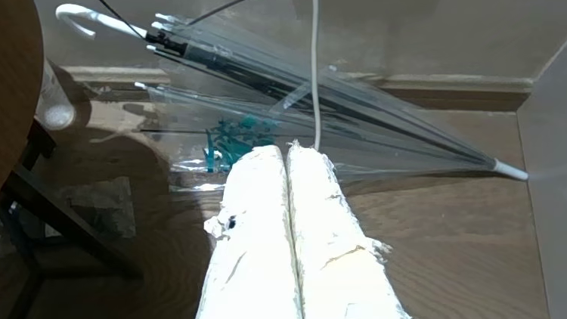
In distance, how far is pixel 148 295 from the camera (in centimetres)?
70.6

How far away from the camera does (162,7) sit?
0.664 m

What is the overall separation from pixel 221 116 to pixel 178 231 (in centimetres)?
20.3

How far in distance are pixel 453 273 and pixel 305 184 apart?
2.340 ft

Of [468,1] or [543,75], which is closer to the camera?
[468,1]

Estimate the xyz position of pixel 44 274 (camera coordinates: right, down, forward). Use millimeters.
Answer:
(-364, 173, 695)

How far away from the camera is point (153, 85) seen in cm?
67.7

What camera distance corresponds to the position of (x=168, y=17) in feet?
2.098

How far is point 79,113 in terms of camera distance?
82.9cm

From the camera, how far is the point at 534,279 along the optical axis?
749mm

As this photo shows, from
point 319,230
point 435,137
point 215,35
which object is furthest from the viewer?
point 435,137

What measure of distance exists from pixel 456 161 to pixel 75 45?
2.034 ft

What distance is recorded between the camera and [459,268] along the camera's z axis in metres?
0.754

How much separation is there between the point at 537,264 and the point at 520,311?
8.0 centimetres

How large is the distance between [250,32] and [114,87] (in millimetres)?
290

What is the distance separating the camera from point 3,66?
0.958 feet

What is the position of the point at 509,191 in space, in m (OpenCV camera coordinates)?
(0.355, 0.053, 0.804)

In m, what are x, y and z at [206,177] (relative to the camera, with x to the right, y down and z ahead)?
(-0.126, 0.029, 0.768)

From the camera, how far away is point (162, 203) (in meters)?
0.766

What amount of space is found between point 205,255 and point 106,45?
1.179 ft

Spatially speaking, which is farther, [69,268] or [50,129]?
[50,129]

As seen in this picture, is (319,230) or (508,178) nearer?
(319,230)

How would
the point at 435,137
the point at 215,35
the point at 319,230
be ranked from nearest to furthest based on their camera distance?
1. the point at 319,230
2. the point at 215,35
3. the point at 435,137
